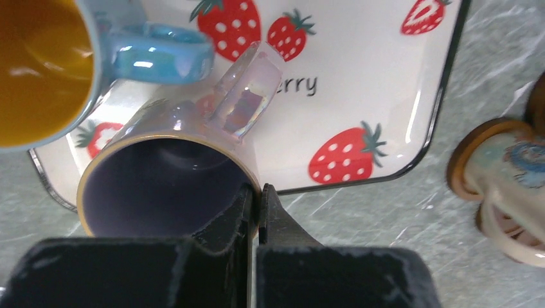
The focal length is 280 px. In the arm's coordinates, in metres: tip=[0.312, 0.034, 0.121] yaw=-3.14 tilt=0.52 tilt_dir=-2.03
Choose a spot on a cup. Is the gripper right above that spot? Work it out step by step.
Cup: pixel (80, 44)
Going straight down, the gripper lands at: (235, 125)
Error right in the image ≈ -0.104 m
Error up in the image ≈ 0.068 m
Image right, in the arm's axes = (cos(yaw), sin(yaw)) = (cos(-3.14), sin(-3.14)) = (-1.000, -0.002)
Image up, in the arm's axes = (-sin(yaw), cos(yaw)) = (0.002, -1.000)
Move = error right × image right + error up × image up = -0.104 × (-1.000, -0.002) + 0.068 × (0.002, -1.000) = (0.104, -0.068) m
Target = tip + move = (0.312, 0.034) + (0.104, -0.068) = (0.416, -0.034) m
Distance to move = √(0.104² + (-0.068)²) = 0.124 m
Lined up (within 0.02 m)? 0.124 ≥ 0.02, so no
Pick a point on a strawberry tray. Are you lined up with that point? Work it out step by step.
Strawberry tray: pixel (343, 131)
Going straight down, the gripper lands at: (235, 125)
Error right in the image ≈ 0.105 m
Error up in the image ≈ -0.012 m
Image right, in the arm's axes = (cos(yaw), sin(yaw)) = (cos(-3.14), sin(-3.14)) = (-1.000, -0.002)
Image up, in the arm's axes = (-sin(yaw), cos(yaw)) = (0.002, -1.000)
Move = error right × image right + error up × image up = 0.105 × (-1.000, -0.002) + (-0.012) × (0.002, -1.000) = (-0.105, 0.012) m
Target = tip + move = (0.312, 0.034) + (-0.105, 0.012) = (0.207, 0.046) m
Distance to move = √((-0.105)² + 0.012²) = 0.106 m
Lined up (within 0.02 m)? 0.106 ≥ 0.02, so no
